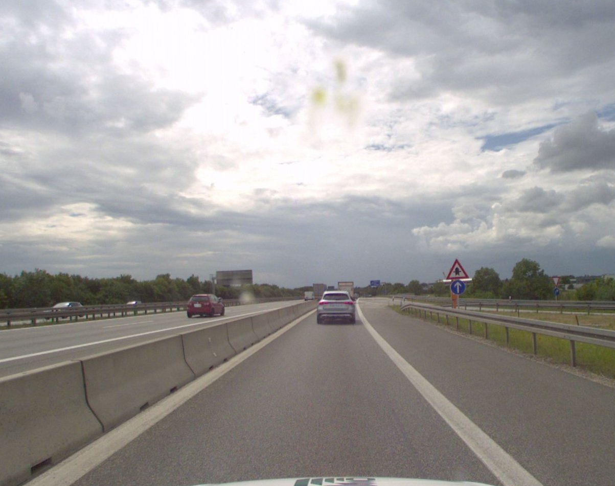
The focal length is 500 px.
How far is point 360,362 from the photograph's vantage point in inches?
412

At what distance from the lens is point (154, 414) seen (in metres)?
6.20

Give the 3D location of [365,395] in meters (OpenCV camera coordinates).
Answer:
(0.84, 2.17, 6.93)

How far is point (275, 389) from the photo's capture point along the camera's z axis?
7.68 m

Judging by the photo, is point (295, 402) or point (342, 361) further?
point (342, 361)

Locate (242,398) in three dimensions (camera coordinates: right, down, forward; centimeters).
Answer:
(-93, 222, 701)

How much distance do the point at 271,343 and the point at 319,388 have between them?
7353 mm

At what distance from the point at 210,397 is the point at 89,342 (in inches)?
437

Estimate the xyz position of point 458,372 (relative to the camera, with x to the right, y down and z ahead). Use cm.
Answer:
(278, 234, 880)

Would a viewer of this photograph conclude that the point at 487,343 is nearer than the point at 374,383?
No

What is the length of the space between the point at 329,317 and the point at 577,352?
12.9 meters

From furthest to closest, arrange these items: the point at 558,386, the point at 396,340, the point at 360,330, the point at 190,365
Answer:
the point at 360,330 > the point at 396,340 > the point at 190,365 > the point at 558,386

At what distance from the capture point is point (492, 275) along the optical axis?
2506 inches

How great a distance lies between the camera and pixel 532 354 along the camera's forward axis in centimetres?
1135

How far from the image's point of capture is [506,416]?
570 cm

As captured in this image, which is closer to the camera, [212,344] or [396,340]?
[212,344]

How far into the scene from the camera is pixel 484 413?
5.86 meters

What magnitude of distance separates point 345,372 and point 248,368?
208 cm

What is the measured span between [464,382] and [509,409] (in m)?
1.94

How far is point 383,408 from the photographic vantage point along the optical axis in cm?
622

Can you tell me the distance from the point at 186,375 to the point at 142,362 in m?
1.46

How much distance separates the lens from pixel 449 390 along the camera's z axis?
7182 mm

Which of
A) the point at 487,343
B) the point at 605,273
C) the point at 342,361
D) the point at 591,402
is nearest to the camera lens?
the point at 591,402
